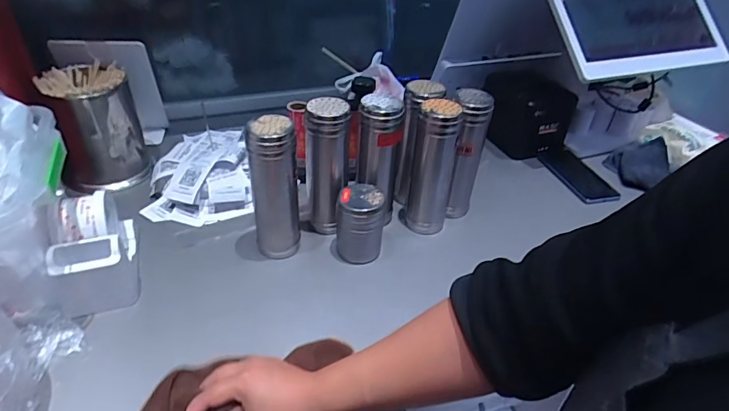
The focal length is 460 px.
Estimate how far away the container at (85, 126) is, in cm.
77.4
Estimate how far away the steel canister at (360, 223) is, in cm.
65.7
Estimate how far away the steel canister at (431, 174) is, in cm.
69.5
